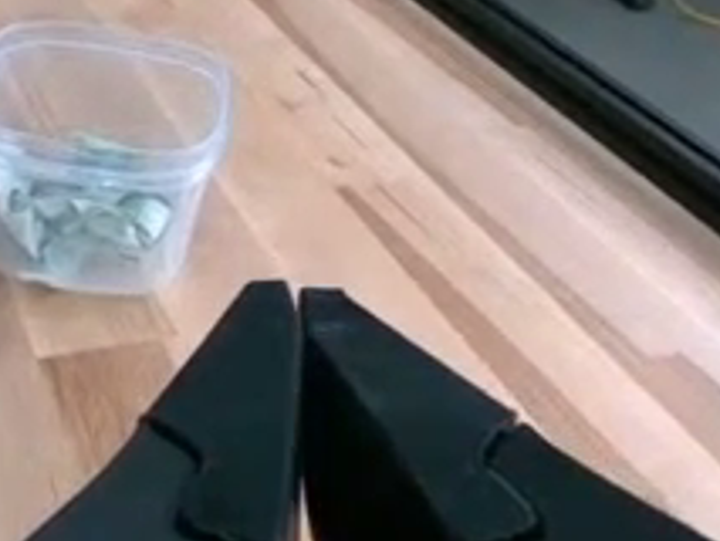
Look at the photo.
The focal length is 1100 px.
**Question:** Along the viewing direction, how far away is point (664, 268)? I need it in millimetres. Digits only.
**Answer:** 427

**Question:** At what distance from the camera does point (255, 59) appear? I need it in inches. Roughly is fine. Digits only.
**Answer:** 20

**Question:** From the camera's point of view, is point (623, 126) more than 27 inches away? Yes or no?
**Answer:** No.

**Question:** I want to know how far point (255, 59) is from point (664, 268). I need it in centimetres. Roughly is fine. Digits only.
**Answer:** 20

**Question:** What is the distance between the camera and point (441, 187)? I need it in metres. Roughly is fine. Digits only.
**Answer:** 0.44

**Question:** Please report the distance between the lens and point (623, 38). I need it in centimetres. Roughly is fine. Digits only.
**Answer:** 297

